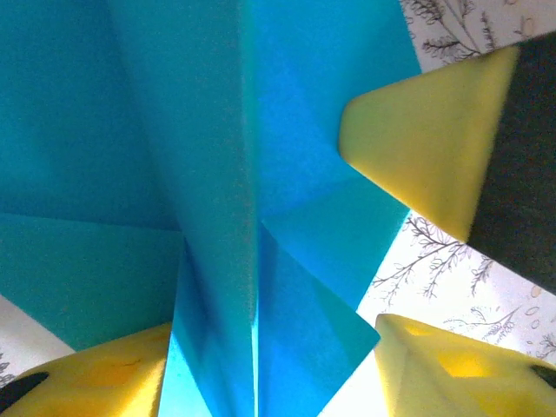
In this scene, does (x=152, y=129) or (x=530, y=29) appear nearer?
(x=152, y=129)

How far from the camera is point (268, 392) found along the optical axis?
0.091 meters

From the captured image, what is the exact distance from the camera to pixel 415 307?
0.145 m

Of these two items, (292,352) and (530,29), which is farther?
(530,29)

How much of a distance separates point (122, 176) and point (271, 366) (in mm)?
62

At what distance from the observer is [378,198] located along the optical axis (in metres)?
0.096

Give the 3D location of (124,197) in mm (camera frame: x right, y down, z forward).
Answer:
(-40, -3, 87)

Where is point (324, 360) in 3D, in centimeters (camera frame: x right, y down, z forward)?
(1.0, 3.5, 7.8)

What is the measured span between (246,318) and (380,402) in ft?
0.331

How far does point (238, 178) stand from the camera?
77 mm

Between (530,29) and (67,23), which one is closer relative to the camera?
(67,23)

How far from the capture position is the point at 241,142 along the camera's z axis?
0.246ft

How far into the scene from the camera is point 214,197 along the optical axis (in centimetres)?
7.9

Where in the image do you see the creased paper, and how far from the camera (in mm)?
(216, 174), 77 mm

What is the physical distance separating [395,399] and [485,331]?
125 mm

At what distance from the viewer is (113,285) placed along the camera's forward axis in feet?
0.283

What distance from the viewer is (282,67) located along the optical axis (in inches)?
3.19
